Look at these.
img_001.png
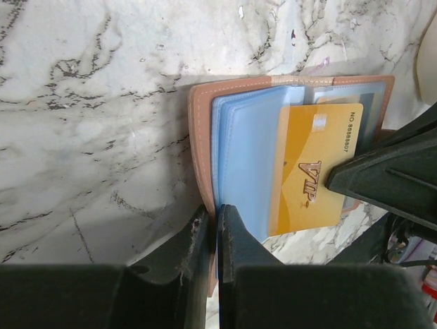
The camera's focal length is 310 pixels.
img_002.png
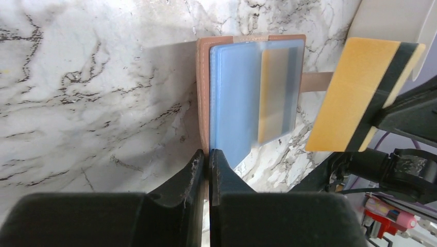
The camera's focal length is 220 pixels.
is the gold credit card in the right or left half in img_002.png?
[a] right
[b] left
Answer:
a
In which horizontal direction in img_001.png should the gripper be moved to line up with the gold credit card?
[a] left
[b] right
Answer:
b
